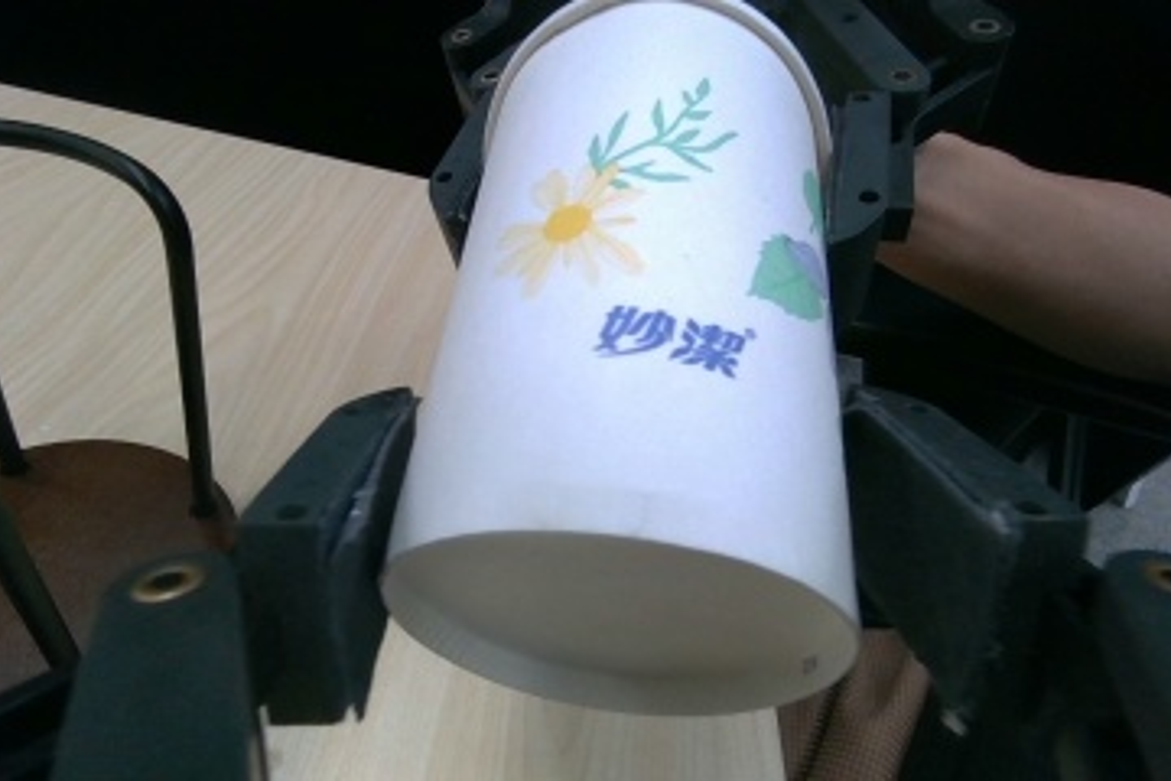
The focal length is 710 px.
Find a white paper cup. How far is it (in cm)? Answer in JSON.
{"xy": [619, 554], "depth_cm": 6.8}
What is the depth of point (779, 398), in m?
0.077
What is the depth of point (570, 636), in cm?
8.9
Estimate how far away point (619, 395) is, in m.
0.072
